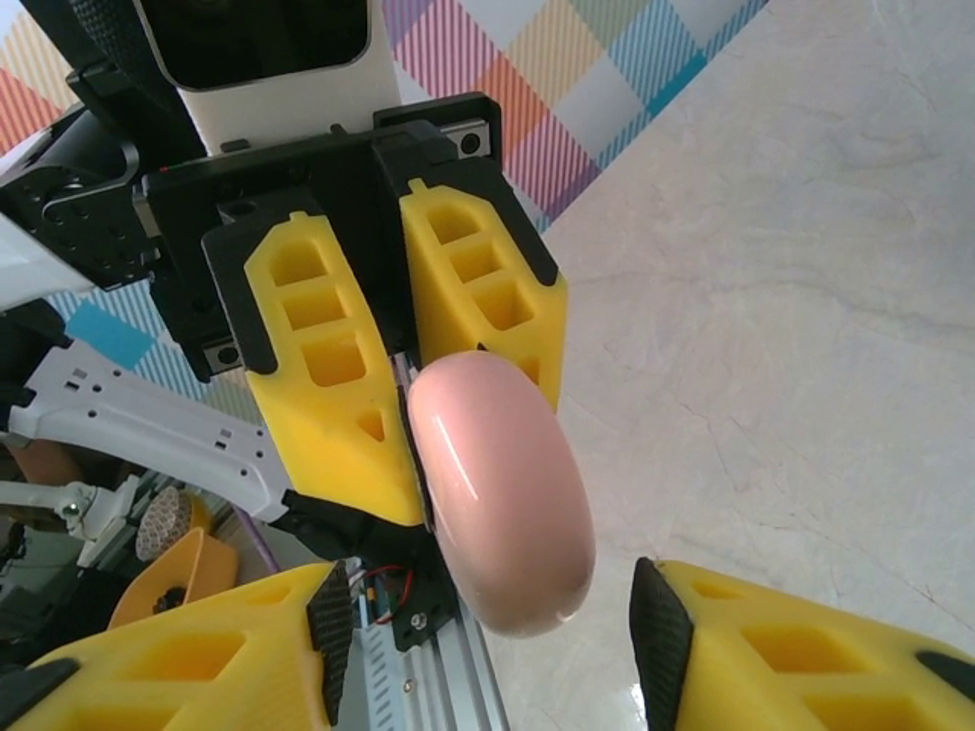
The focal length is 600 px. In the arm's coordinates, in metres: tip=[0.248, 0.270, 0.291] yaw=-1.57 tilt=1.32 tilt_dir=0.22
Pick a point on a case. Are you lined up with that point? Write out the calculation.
Case: at (503, 488)
Where the gripper would land, going straight down: (489, 593)
Error right in the picture ≈ 0.013 m
Error up in the picture ≈ 0.008 m
Picture right, in the arm's axes = (cos(yaw), sin(yaw)) = (cos(-1.57), sin(-1.57)) = (0.001, -1.000)
Picture up, in the arm's axes = (-sin(yaw), cos(yaw)) = (1.000, 0.001)
Move = error right × picture right + error up × picture up = 0.013 × (0.001, -1.000) + 0.008 × (1.000, 0.001) = (0.008, -0.013) m
New position = tip + move = (0.248, 0.270) + (0.008, -0.013) = (0.256, 0.257) m
Length of the move = √(0.008² + (-0.013)²) = 0.015 m
Lined up (within 0.02 m)? 0.015 < 0.02, so yes
